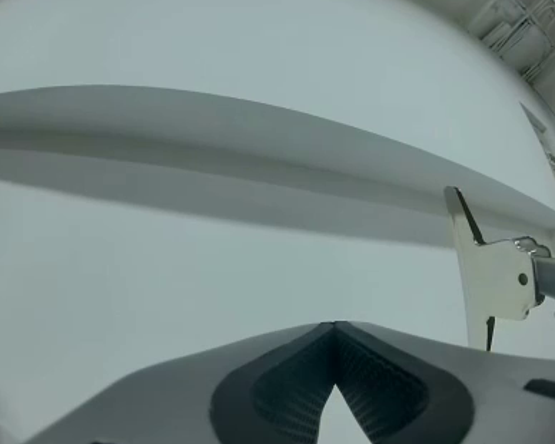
Pixel (195, 152) appears at a camera distance of 18.9 inches.
The real-world distance between pixel (166, 143) and pixel (379, 219) is approximately 21.0 inches.
In this image, the depth of pixel (461, 202) is roughly 5.6 inches.
By my estimate, pixel (232, 219) is 17.5 inches from the camera.
Pixel (379, 219) appears at a camera distance of 18.9 inches.
In this image, the depth of pixel (455, 278) is roughly 17.9 inches.
A straight line from pixel (182, 186) to pixel (461, 202) would be 18.8 inches long.
From where the picture was taken, pixel (166, 143) is about 18.9 inches away.
